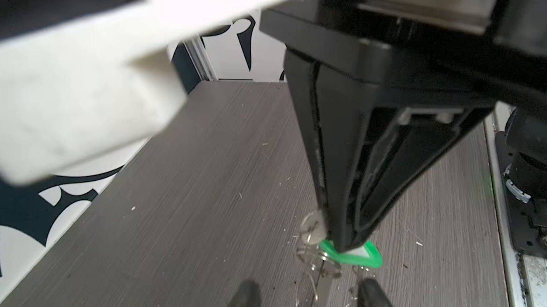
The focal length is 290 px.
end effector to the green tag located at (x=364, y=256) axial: 3.8 centimetres.
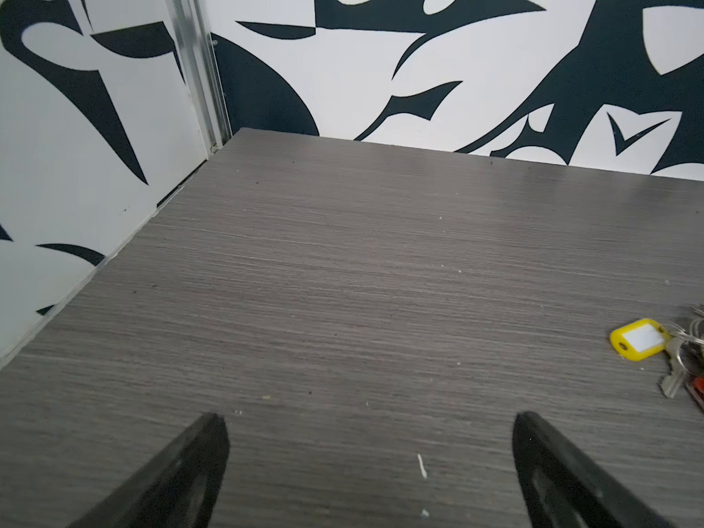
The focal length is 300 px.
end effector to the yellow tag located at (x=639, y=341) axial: 10.4 centimetres.
